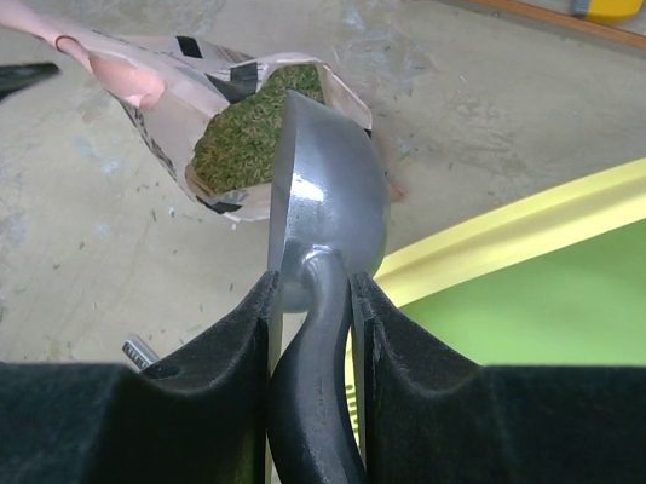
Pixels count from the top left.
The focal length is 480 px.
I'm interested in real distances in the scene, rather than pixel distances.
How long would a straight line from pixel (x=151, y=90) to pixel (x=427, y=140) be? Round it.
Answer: roughly 11 in
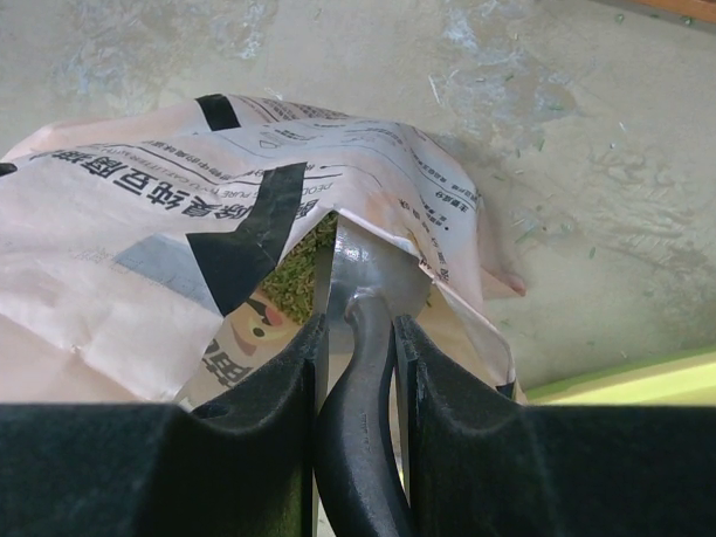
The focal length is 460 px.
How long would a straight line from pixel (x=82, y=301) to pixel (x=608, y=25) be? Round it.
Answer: roughly 13 in
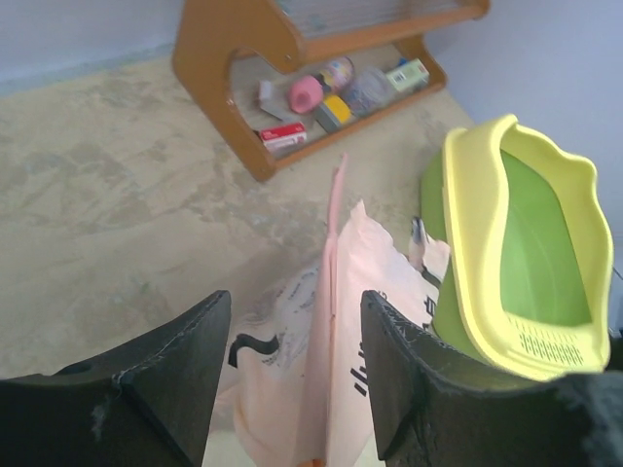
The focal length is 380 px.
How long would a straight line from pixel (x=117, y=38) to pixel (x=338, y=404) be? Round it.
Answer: roughly 18 in
